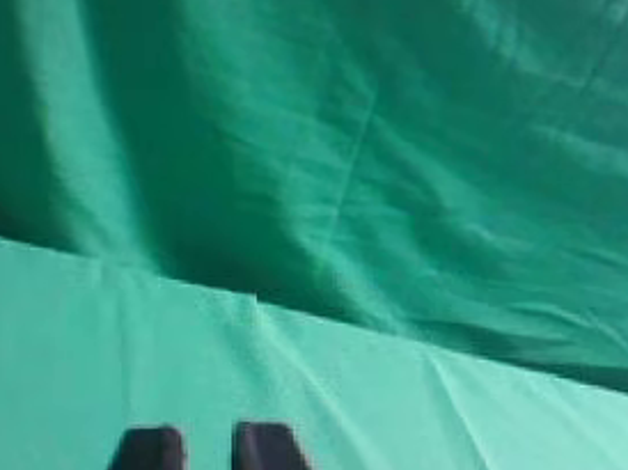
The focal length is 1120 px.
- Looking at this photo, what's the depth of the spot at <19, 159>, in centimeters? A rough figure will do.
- 74cm
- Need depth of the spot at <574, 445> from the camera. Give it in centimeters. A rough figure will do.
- 77cm
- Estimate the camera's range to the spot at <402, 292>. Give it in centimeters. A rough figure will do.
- 85cm
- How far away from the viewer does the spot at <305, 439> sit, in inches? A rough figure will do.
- 25in
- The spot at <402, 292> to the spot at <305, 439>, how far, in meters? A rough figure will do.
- 0.23m
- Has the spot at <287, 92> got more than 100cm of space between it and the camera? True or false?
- false
